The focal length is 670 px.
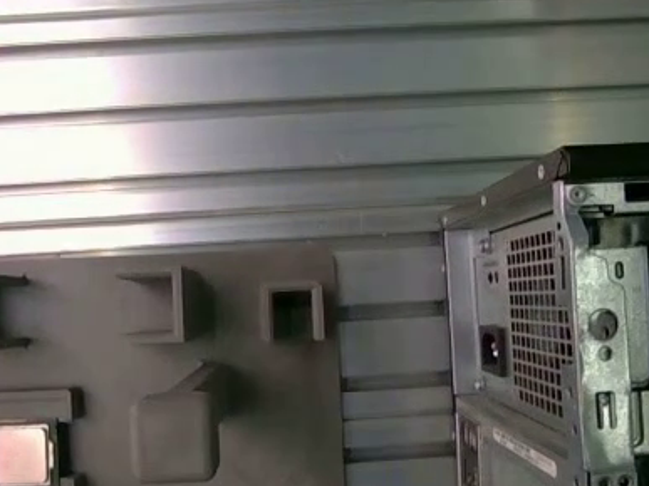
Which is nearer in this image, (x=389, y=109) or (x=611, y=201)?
(x=611, y=201)

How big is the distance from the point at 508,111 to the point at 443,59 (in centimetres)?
4.8

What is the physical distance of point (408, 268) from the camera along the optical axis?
0.380 m

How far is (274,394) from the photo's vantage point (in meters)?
0.364

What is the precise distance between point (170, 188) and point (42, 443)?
0.155 meters

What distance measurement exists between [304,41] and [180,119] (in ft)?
0.277

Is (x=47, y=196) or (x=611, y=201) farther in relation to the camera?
(x=47, y=196)

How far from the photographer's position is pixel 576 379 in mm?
209

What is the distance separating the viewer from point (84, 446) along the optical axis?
13.98 inches

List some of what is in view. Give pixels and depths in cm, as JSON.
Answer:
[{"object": "cpu", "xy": [20, 453], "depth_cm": 34.0}]

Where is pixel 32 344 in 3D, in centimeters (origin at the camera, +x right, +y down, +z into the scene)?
(-16.2, 5.6, 35.9)

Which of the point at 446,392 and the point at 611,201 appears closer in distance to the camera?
the point at 611,201

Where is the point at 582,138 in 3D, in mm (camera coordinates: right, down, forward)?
(149, -60, 393)

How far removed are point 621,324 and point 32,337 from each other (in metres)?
0.297

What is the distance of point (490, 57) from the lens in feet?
1.293

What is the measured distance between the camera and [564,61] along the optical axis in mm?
396

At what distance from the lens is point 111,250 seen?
373 millimetres

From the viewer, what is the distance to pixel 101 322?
362mm
